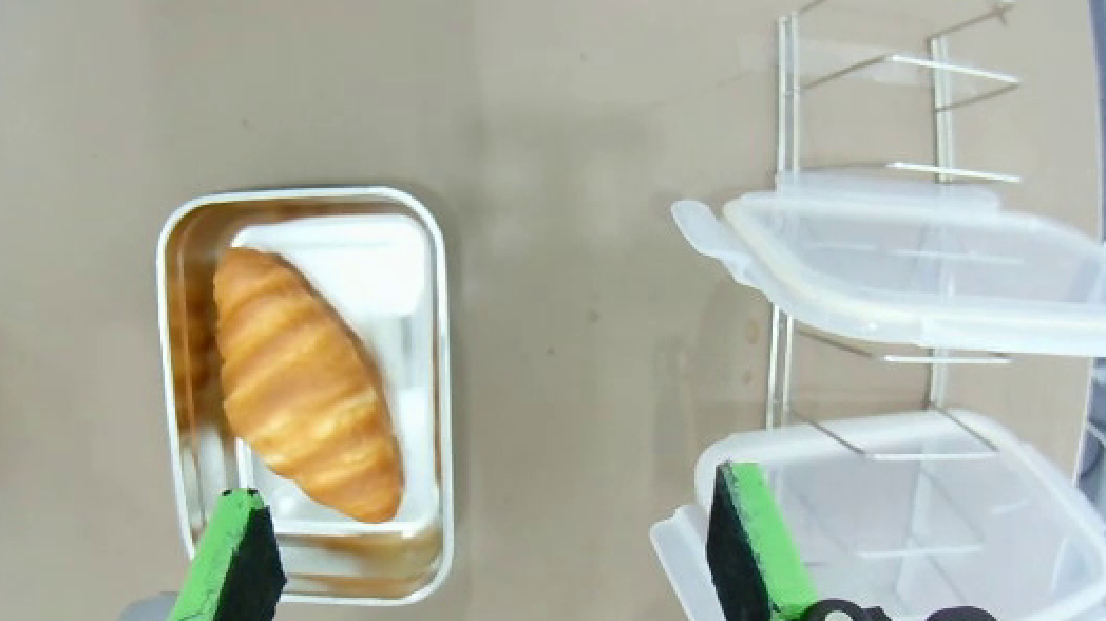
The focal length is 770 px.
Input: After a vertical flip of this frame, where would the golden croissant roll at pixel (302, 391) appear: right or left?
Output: left
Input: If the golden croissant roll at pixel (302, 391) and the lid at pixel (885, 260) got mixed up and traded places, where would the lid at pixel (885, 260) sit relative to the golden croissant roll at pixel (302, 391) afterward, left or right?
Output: left
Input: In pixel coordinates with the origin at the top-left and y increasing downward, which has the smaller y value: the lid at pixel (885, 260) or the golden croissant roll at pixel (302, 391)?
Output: the lid
